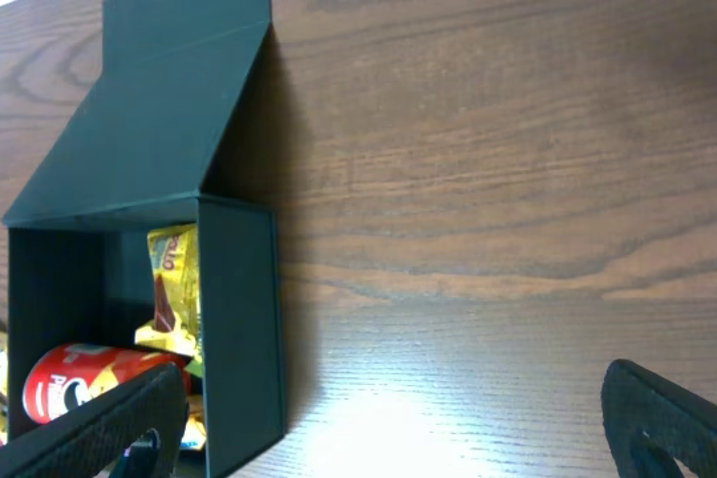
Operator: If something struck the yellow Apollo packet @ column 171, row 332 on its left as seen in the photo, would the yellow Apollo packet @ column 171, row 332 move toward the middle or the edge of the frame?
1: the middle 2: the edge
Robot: 1
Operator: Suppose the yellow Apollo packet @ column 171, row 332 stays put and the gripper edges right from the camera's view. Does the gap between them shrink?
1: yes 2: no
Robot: 2
